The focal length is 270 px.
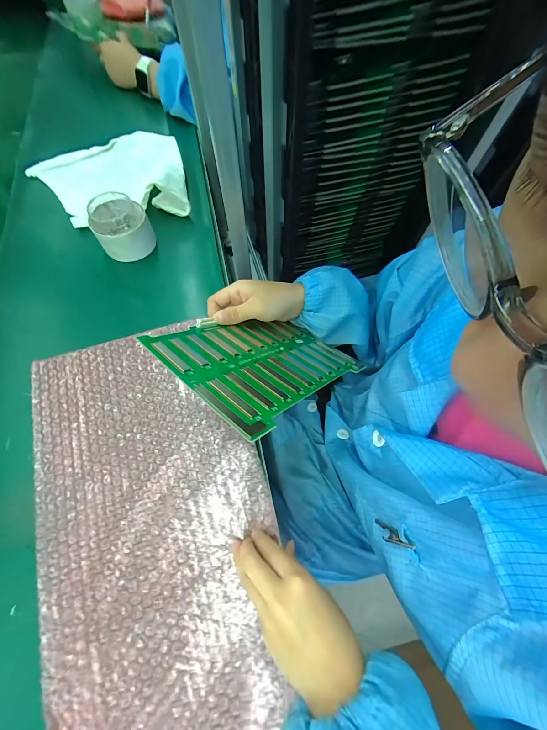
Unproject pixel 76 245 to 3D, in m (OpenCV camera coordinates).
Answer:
(-0.338, -0.205, 0.467)

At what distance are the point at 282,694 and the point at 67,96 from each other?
118.0cm

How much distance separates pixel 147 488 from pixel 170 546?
0.065 metres

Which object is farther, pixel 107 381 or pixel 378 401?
pixel 107 381

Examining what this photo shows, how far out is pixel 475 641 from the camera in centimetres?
17.4

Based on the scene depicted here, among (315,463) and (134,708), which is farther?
(315,463)

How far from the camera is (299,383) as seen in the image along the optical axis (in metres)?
0.252

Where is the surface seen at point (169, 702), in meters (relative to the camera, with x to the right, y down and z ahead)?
(-0.092, 0.299, 0.243)

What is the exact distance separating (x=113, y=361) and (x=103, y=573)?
239 mm

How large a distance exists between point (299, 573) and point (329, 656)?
0.052m

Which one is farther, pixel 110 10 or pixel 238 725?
pixel 110 10

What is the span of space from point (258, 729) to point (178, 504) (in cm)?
19.4

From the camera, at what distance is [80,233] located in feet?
1.541

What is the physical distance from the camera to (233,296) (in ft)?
1.058

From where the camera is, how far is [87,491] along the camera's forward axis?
1.002 feet

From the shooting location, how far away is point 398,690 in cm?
18.0

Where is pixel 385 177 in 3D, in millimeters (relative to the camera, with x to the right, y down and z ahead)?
(161, -268, 389)

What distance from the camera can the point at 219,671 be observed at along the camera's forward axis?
0.824ft

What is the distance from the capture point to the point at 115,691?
243mm

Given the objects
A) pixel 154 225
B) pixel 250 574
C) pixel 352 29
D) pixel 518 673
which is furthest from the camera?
pixel 154 225

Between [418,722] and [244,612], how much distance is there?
15.8 centimetres

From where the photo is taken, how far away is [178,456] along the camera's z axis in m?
0.321

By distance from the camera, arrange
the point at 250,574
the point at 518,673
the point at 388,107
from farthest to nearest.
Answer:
the point at 388,107, the point at 250,574, the point at 518,673
